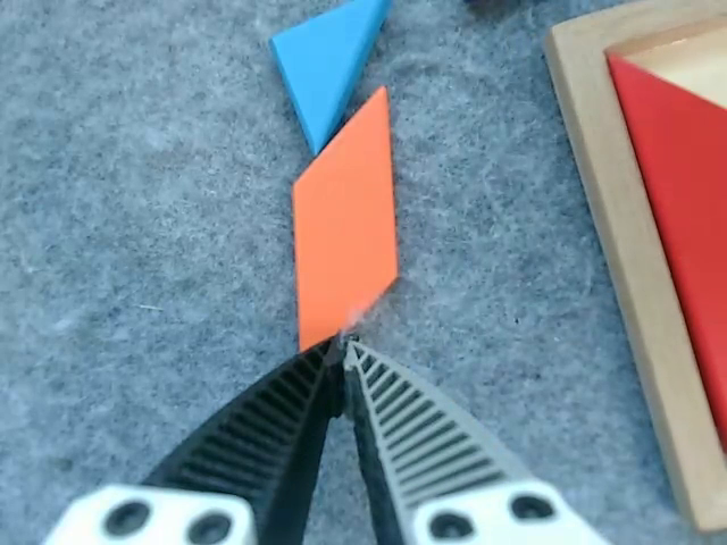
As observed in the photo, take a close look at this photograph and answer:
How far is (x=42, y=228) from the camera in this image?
14.2 cm

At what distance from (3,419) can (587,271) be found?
0.158 metres

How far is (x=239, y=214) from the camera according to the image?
136 mm

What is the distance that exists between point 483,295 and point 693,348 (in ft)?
0.154

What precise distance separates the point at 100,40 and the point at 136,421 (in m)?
0.105

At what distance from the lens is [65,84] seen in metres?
0.144

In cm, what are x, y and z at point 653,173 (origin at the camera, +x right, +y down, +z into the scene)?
(6.6, -2.3, 11.7)

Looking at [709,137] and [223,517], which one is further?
[709,137]

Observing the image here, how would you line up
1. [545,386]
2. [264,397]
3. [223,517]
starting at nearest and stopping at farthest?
[223,517]
[264,397]
[545,386]

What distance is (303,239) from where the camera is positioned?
0.413 feet

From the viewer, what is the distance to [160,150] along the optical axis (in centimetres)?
14.0

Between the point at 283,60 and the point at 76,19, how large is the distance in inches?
2.57

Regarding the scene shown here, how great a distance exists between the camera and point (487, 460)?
3.18 inches

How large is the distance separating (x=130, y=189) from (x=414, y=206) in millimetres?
77

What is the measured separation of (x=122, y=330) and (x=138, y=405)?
0.066ft

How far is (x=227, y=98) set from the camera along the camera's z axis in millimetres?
139

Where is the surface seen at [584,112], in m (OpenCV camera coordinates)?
(0.052, -0.037, 0.120)

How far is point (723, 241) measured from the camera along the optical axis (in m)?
0.114

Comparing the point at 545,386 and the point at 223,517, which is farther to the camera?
the point at 545,386

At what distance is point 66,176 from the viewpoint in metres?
0.142

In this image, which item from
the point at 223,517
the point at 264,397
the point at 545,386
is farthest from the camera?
the point at 545,386

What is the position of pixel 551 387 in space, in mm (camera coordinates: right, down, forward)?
(46, 28, 125)

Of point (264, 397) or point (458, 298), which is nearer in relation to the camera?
point (264, 397)
